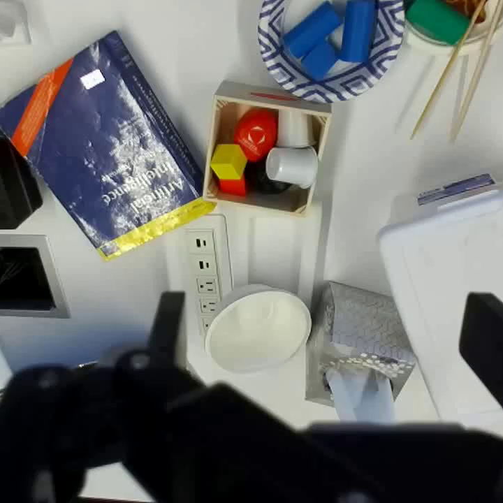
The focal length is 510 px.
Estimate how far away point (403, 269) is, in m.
0.575
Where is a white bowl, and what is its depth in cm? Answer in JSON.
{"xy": [258, 330], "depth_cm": 80.9}
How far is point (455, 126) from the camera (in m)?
0.611
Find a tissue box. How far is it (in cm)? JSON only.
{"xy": [358, 334], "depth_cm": 69.9}
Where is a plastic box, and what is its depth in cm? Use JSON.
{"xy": [485, 235], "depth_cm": 54.3}
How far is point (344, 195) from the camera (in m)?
0.680
